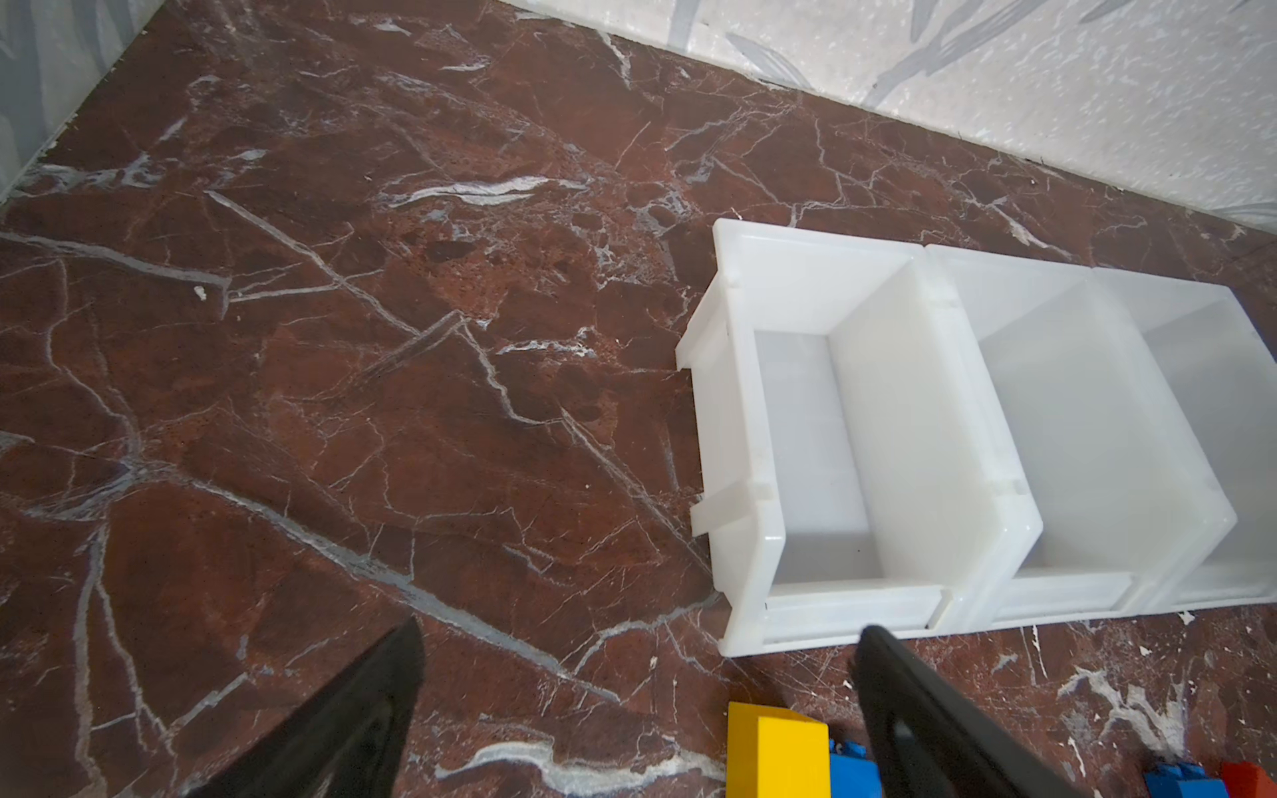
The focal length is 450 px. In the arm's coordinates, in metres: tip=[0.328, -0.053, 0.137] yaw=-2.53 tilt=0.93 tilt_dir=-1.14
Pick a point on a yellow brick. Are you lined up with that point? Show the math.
Yellow brick: at (778, 743)
Going straight down, the gripper lands at: (571, 636)
Error right in the picture ≈ 0.083 m
Error up in the picture ≈ -0.037 m
Picture right, in the arm's axes = (cos(yaw), sin(yaw)) = (cos(-2.53), sin(-2.53)) = (-0.819, -0.574)
Picture up, in the arm's axes = (-sin(yaw), cos(yaw)) = (0.574, -0.819)
Move = error right × picture right + error up × picture up = 0.083 × (-0.819, -0.574) + (-0.037) × (0.574, -0.819) = (-0.089, -0.017) m
New position = tip + move = (0.328, -0.053) + (-0.089, -0.017) = (0.239, -0.070) m
Length of the move = √((-0.089)² + (-0.017)²) = 0.091 m
Lined up (within 0.02 m)? 0.091 ≥ 0.02, so no
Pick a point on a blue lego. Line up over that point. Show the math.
Blue lego: at (845, 760)
Going straight down, the gripper lands at: (571, 636)
Error right in the picture ≈ 0.123 m
Error up in the picture ≈ -0.048 m
Picture right, in the arm's axes = (cos(yaw), sin(yaw)) = (cos(-2.53), sin(-2.53)) = (-0.819, -0.574)
Picture up, in the arm's axes = (-sin(yaw), cos(yaw)) = (0.574, -0.819)
Move = error right × picture right + error up × picture up = 0.123 × (-0.819, -0.574) + (-0.048) × (0.574, -0.819) = (-0.128, -0.031) m
New position = tip + move = (0.328, -0.053) + (-0.128, -0.031) = (0.200, -0.084) m
Length of the move = √((-0.128)² + (-0.031)²) = 0.132 m
Already lined up (within 0.02 m)? 0.132 ≥ 0.02, so no
